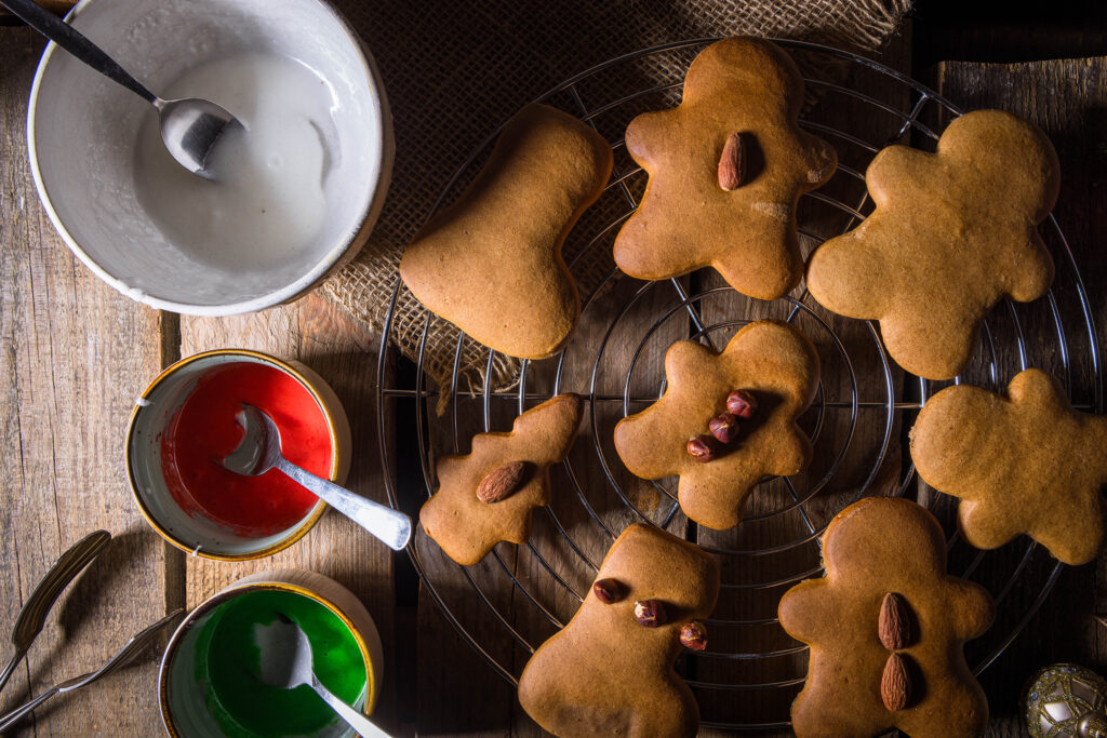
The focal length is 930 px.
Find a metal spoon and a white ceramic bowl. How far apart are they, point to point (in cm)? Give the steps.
Metal spoon: pixel (333, 495), depth ≈ 35.9 cm
White ceramic bowl: pixel (150, 457), depth ≈ 36.8 cm
Difference across the image ≈ 7.6 cm
Depth difference = 36.8 − 35.9 = 0.9 cm
Total distance = √(difference across the image² + depth difference²) = √(7.6² + 0.9²) = 7.7 cm
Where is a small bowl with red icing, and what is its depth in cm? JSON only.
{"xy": [213, 432], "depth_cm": 38.4}
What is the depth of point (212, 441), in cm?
38.4
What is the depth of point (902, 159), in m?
0.357
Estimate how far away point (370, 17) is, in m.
0.382
